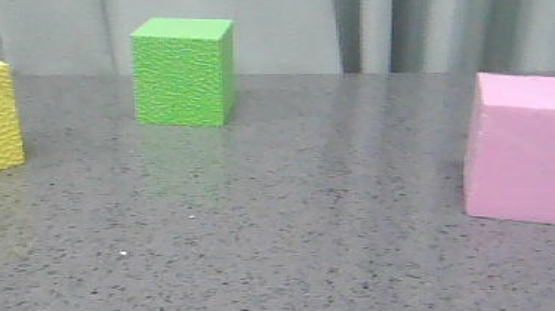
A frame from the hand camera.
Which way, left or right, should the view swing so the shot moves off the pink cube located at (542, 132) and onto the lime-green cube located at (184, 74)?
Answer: left
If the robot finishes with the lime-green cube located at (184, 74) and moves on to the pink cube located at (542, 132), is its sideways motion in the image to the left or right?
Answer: right
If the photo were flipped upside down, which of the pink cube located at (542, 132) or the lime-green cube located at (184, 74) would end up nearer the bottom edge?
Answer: the lime-green cube
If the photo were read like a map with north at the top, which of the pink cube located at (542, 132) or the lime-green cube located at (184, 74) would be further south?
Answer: the pink cube
